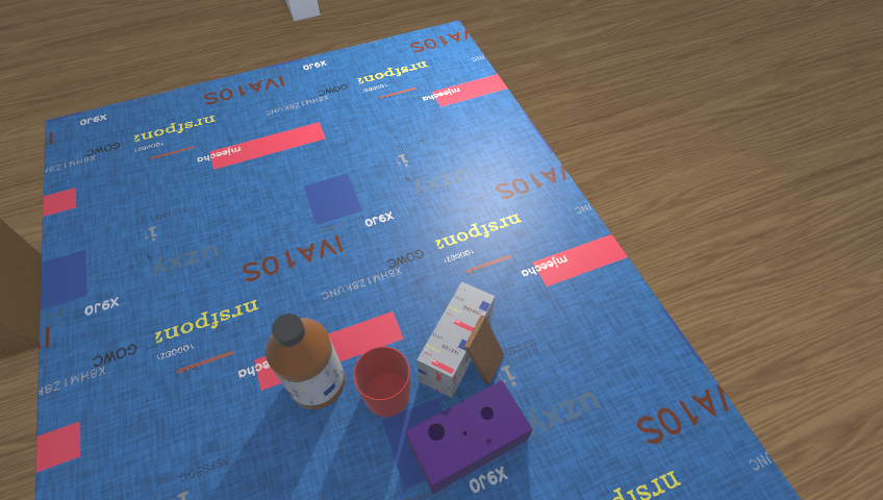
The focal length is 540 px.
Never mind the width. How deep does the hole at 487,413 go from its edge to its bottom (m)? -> 0.011
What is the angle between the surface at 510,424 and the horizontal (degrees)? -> 0
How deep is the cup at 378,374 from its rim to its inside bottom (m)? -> 0.067
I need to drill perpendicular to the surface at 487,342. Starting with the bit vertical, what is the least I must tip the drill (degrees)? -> 68
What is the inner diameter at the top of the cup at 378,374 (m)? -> 0.059
